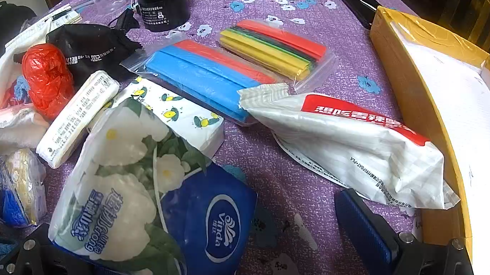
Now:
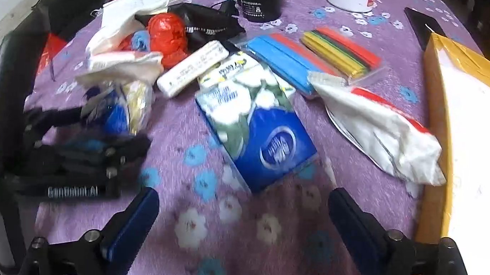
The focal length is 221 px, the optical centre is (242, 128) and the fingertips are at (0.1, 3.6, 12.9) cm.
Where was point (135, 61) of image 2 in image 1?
[7, 124]
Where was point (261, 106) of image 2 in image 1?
[169, 190]
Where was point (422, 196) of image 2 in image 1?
[420, 213]
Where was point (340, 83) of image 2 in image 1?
[282, 91]
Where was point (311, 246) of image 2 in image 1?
out of view
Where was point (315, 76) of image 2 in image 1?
[250, 97]
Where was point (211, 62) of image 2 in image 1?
[99, 103]
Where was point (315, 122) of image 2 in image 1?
[262, 157]
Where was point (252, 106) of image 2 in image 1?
[156, 200]
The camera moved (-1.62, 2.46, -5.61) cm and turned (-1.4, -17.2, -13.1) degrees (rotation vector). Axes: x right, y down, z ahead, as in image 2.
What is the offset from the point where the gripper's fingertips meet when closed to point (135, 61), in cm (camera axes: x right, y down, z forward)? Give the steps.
Match in image 1: (7, 124)
Lens distortion: too large to triangulate
Depth by eye ≈ 16.6 cm
Right of the camera ≈ -9.1 cm
Down from the camera ≈ -5.7 cm
From the fingertips = (right, down, depth) - fingertips = (-9.1, -5.7, 16.6) - (0.1, 3.6, 12.9) = (-9.2, -9.3, 3.7) cm
If I closed now, would that point be between the fingertips? no
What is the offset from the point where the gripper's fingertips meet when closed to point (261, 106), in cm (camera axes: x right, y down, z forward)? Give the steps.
Match in image 1: (169, 190)
Lens distortion: small
Corrected for the turn = (169, 190) rotated by (1.4, 17.2, 13.1) degrees = (227, 171)
Disparity in y = 171 - 106 = 65 px
Pixels from centre = 171 - 128 = 43 px
Depth = (focal length × move down - pixels from centre × move ahead) / disparity = (221 × 2.46 - 43 × (-5.61)) / 65 = (543.66 - (-241.23)) / 65 = 784.89 / 65 = 12.1 cm
Right of the camera = (x - centre x) × depth / focal length = (261 - 242) × 12.1 / 221 = 1.0 cm
Down from the camera = (y - centre y) × depth / focal length = (106 - 128) × 12.1 / 221 = -1.2 cm
From the fingertips = (right, down, depth) - fingertips = (1.0, -1.2, 12.1) - (0.1, 3.6, 12.9) = (0.9, -4.8, -0.8) cm
If I closed now, would that point be between the fingertips? no
